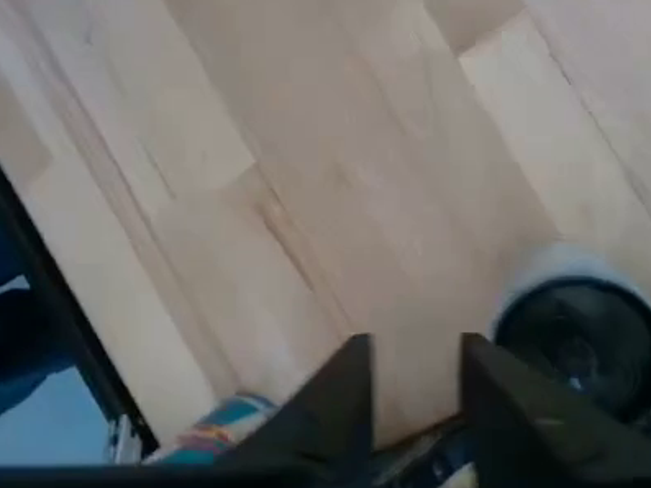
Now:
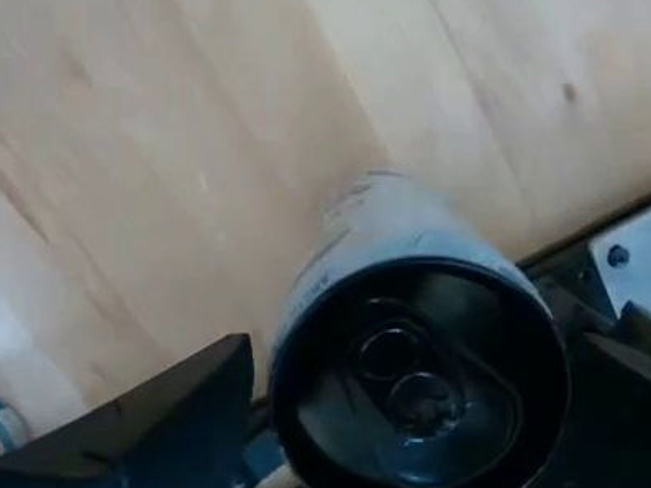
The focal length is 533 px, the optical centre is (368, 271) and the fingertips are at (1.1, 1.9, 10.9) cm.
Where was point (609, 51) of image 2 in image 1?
out of view
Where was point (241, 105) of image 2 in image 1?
[448, 193]
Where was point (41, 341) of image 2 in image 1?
[301, 360]
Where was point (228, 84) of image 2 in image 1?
[439, 179]
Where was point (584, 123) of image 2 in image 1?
out of view
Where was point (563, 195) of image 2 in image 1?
out of view
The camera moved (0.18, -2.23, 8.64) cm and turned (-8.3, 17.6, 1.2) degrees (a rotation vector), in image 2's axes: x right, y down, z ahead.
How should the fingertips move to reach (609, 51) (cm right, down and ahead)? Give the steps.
Match in image 1: out of view, so can't triangulate
Depth by eye ≈ 22.7 cm
Right of the camera = (x − centre x) × depth / focal length = (609 − 368) × 22.7 / 533 = 10.3 cm
Down from the camera = (y − centre y) × depth / focal length = (51 − 271) × 22.7 / 533 = -9.4 cm
From the fingertips = (right, down, depth) − fingertips = (10.3, -9.4, 22.7) − (1.1, 1.9, 10.9) = (9.2, -11.3, 11.8) cm
Between the fingers? no
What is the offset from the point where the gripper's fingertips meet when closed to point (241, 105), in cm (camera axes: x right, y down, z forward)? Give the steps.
Match in image 1: (448, 193)
Lens distortion: small
With the camera's turn undone = (448, 193) rotated by (8.3, -17.6, -1.2) degrees = (280, 111)
Shift in x = 280 − 241 = 39 px
Pixels from centre = 280 − 368 = -88 px
Depth = (focal length × move right − pixels from centre × move ahead) / shift = (533 × 0.18 − (-88) × 8.64) / 39 = (95.94 − (-760.32)) / 39 = 856.26 / 39 = 22.0 cm
Right of the camera = (x − centre x) × depth / focal length = (241 − 368) × 22.0 / 533 = -5.2 cm
Down from the camera = (y − centre y) × depth / focal length = (105 − 271) × 22.0 / 533 = -6.9 cm
From the fingertips = (right, down, depth) − fingertips = (-5.2, -6.9, 22.0) − (1.1, 1.9, 10.9) = (-6.3, -8.8, 11.1) cm
Between the fingers? no
